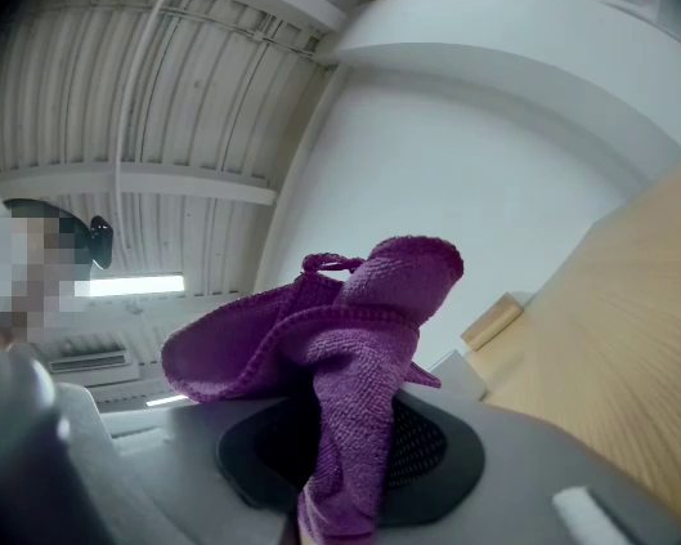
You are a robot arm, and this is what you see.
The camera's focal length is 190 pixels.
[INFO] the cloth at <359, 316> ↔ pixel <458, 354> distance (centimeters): 28
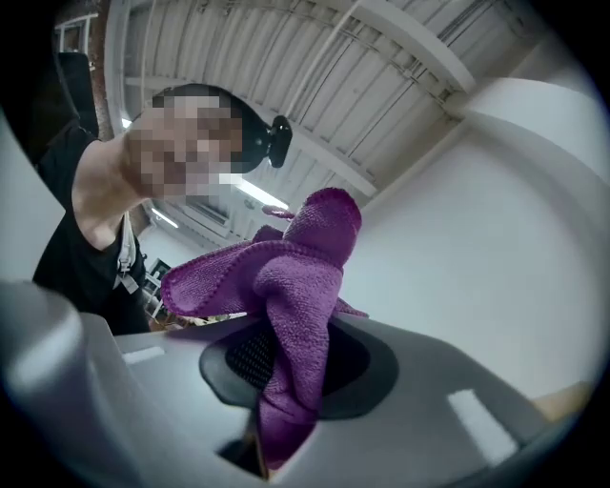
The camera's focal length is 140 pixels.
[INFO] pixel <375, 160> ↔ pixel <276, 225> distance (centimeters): 195
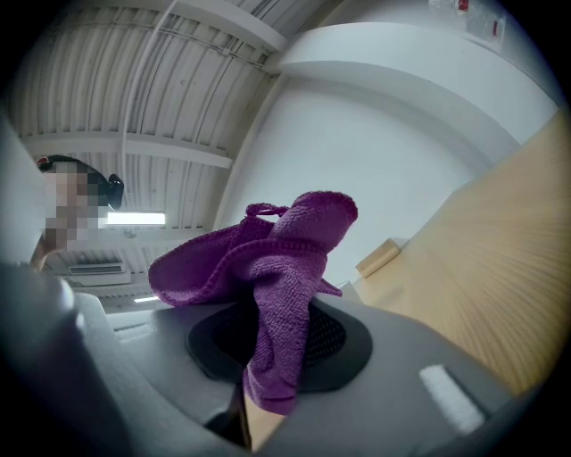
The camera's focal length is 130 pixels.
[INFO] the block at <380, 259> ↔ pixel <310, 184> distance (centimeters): 68
